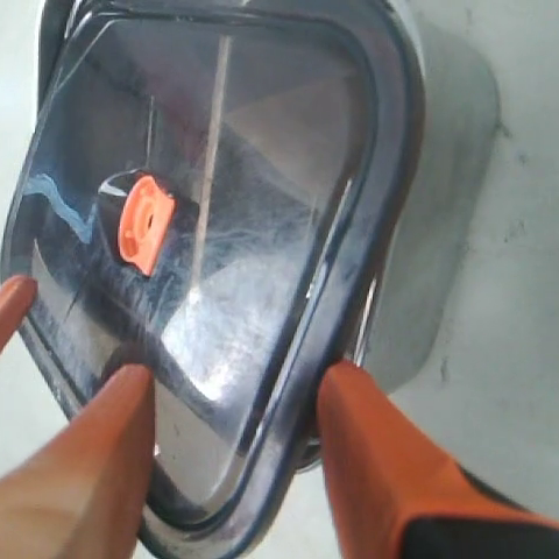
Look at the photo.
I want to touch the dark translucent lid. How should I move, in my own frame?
1 cm right, 5 cm up, 4 cm forward
